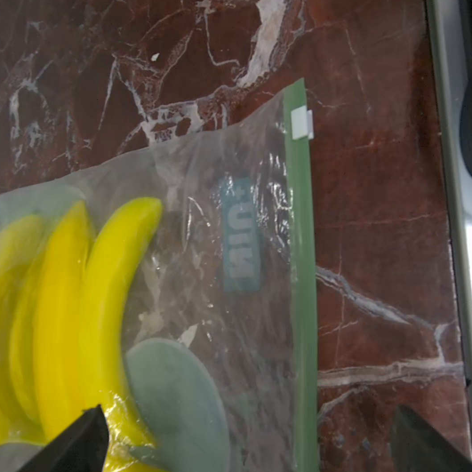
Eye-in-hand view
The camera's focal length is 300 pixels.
TCP vertical move in camera frame for the small white slider @ <302, 121> ... up
left or right the small white slider @ <302, 121> ... right
camera range to the small white slider @ <302, 121> ... 152 mm
